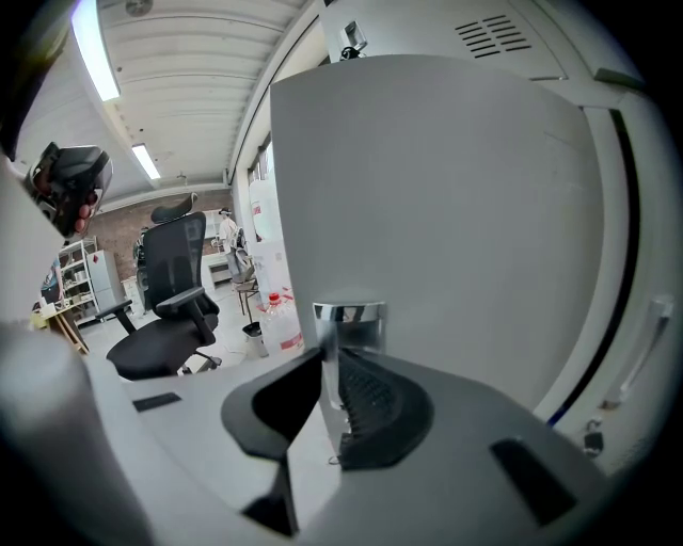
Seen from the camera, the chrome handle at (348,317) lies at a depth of 0.3 ft.
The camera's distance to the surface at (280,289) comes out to 4.1 ft.
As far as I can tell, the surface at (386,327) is 0.3 ft from the camera.
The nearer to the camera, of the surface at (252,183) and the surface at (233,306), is the surface at (252,183).
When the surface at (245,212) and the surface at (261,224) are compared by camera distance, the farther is the surface at (245,212).
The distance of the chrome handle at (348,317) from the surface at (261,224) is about 4.3 ft.
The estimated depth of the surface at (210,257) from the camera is 11.4 ft.
